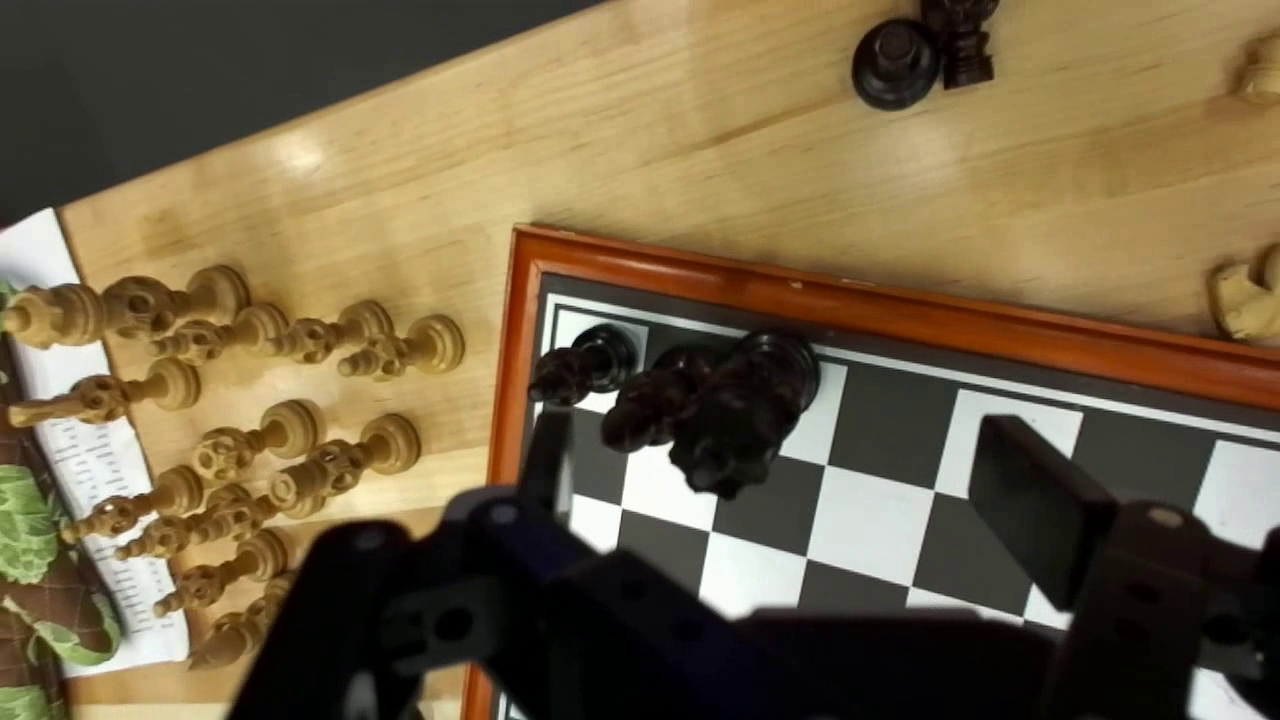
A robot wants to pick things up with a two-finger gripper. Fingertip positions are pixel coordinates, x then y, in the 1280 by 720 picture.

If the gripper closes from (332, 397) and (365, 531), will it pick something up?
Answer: Yes

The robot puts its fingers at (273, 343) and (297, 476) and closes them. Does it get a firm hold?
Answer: No

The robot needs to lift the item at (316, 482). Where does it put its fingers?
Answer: [[311, 403], [363, 528]]

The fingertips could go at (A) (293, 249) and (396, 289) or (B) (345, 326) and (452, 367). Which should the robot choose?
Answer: B

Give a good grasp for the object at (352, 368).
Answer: [[348, 302], [443, 407]]

